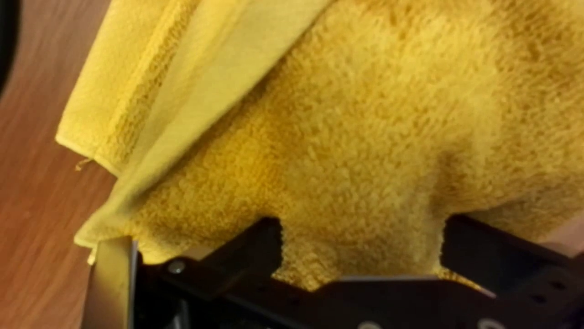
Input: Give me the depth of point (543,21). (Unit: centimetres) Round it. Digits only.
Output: 11
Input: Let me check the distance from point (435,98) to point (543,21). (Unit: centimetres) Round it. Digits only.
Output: 4
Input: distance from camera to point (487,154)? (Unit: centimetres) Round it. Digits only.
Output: 12
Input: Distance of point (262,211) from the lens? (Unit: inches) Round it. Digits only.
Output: 5
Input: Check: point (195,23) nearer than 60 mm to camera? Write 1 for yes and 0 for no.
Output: 0
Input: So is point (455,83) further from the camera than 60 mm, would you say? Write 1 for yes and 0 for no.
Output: 1
